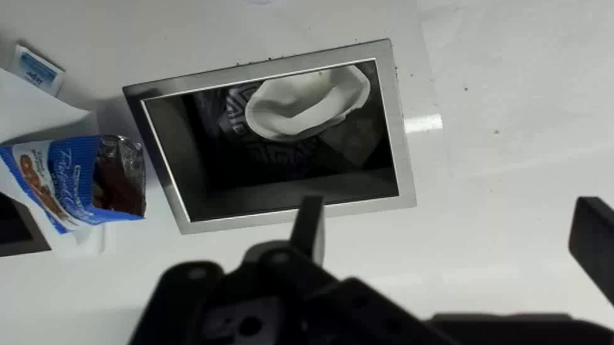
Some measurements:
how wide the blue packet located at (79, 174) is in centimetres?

9.7 cm

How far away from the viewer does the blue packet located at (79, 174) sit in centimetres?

45.2 cm

